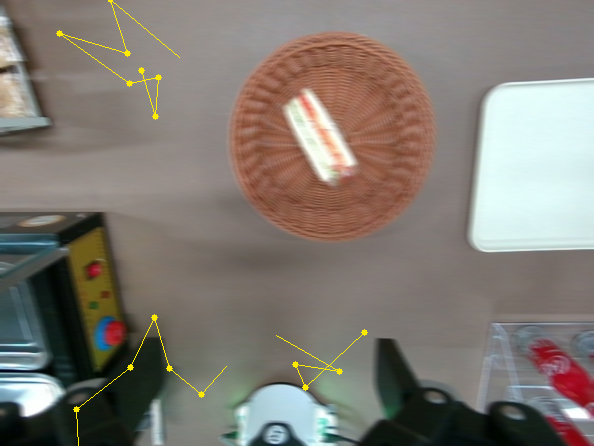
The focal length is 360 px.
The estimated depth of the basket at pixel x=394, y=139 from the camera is 547 mm.
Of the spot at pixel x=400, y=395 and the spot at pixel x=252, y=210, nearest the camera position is the spot at pixel x=400, y=395.
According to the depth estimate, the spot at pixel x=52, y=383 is 591 mm from the camera.
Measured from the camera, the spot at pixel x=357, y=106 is 534 mm away.
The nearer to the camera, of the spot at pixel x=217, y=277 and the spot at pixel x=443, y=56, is the spot at pixel x=443, y=56.
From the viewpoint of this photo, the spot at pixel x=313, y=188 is 581 mm away.
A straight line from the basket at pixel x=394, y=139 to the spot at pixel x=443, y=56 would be 134 mm long.
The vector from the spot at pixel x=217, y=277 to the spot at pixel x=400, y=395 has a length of 575 mm.
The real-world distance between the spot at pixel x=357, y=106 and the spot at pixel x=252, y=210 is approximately 237 mm.
